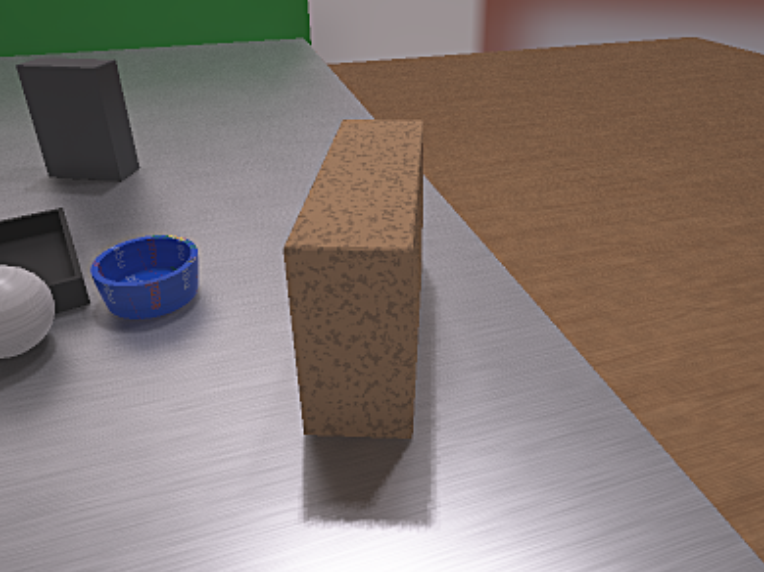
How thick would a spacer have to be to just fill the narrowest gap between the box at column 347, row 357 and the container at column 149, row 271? 3.0 inches
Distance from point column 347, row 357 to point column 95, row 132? 13.2 inches
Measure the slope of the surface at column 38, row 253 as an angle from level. 0°
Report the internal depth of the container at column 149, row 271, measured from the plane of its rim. 0.7 inches
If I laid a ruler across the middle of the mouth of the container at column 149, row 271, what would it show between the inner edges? 1.8 inches
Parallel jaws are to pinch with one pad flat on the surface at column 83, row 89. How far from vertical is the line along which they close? 90°
